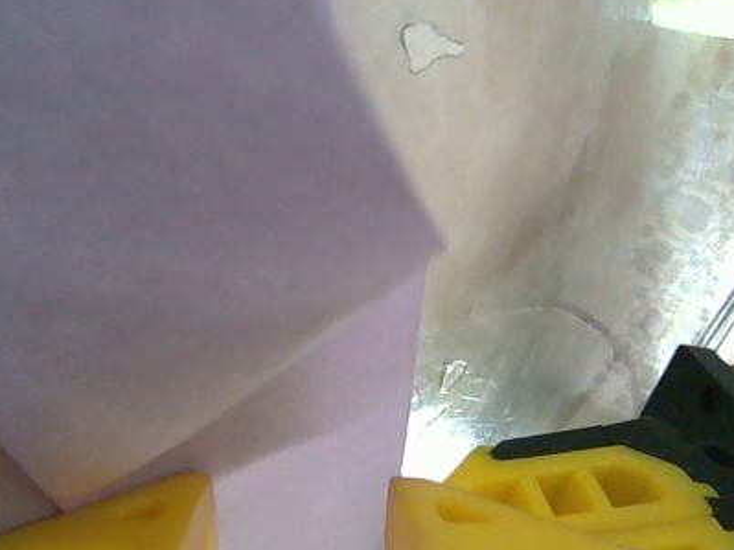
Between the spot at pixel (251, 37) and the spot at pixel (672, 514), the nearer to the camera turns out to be the spot at pixel (251, 37).
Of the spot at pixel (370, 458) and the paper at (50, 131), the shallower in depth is the paper at (50, 131).
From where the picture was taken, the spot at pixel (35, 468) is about 7.1 cm away.
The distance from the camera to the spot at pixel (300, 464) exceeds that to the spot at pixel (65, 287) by 4.5 cm.
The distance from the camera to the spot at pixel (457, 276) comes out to 13.6 cm.
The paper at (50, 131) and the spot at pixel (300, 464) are 6.8 cm apart.
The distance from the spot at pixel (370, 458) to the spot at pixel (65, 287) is 7.8 cm.
